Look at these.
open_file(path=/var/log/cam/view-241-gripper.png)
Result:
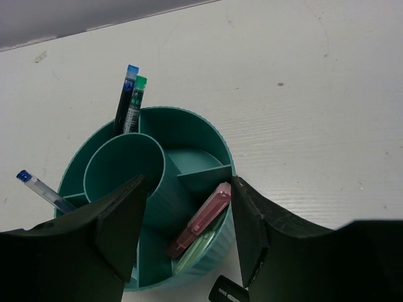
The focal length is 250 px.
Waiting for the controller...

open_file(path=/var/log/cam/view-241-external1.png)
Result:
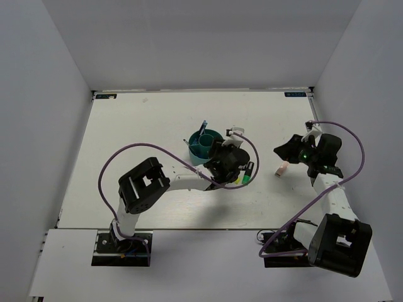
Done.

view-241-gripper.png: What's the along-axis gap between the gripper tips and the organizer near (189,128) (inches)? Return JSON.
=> {"answer_in": 3.5}
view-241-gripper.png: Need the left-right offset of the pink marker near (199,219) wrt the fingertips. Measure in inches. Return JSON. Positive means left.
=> {"left_in": -0.3}
